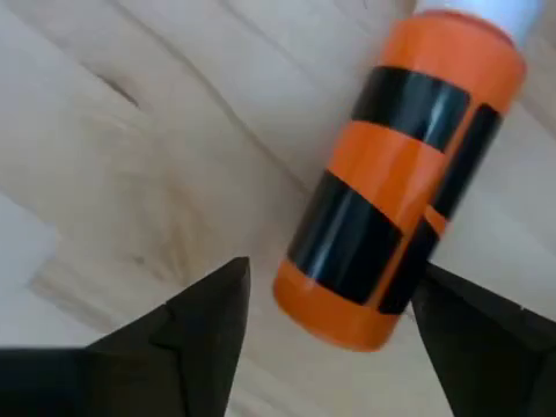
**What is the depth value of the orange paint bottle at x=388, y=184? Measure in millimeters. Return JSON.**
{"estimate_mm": 77}

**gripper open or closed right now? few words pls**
Open

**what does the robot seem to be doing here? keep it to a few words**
Lining up to grasp an object

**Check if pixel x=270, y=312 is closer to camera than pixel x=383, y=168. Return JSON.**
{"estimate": false}

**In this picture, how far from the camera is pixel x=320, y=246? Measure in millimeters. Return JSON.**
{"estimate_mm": 82}

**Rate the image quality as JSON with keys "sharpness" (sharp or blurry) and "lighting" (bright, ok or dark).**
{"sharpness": "blurry", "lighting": "ok"}

